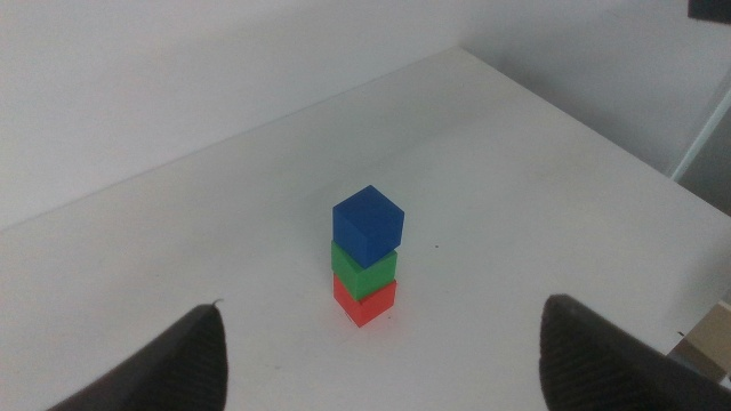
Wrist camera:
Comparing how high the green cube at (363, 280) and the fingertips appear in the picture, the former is higher.
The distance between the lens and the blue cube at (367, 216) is 0.482 m.
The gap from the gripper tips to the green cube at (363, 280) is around 0.405 m.
